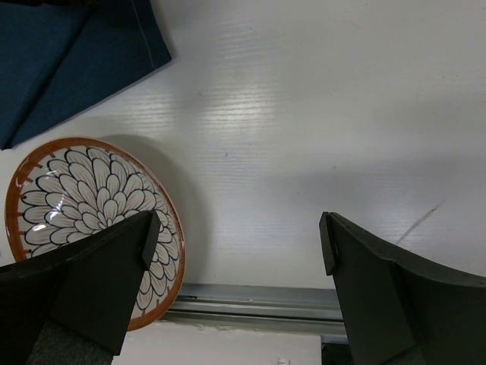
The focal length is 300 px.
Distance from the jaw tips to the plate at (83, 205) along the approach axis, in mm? The approach depth from the fingertips to the plate at (83, 205) is about 103 millimeters.
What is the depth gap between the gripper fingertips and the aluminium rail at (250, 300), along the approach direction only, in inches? Only counting the approach direction, the aluminium rail at (250, 300) is forward of the fingertip plane by 0.9 inches.
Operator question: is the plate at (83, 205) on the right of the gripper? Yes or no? No
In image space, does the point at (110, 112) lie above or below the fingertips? The point at (110, 112) appears above the fingertips in the 2D image.
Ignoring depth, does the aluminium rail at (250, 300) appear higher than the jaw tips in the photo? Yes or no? No.
